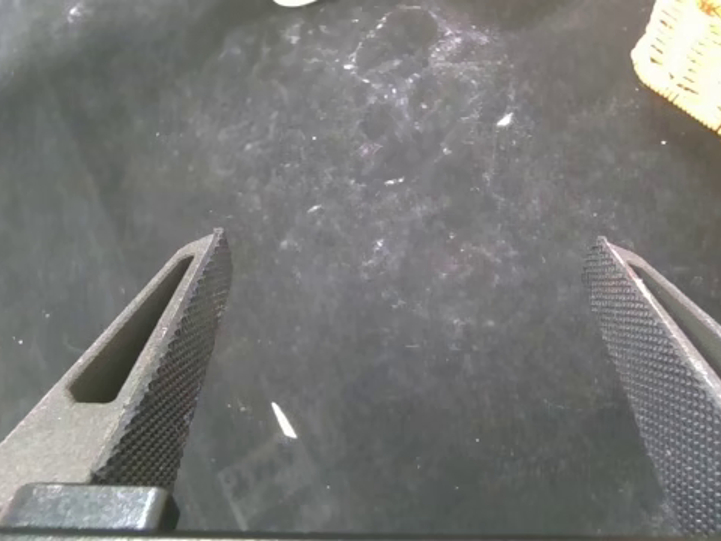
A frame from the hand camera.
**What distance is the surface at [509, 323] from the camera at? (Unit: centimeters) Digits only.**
24.2

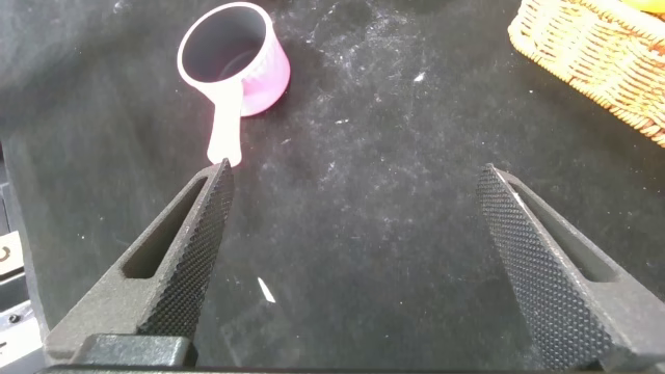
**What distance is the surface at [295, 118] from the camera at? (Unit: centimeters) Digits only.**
30.0

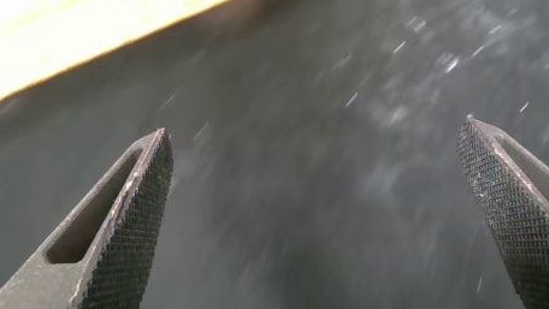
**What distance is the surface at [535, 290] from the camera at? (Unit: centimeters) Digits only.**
8.4

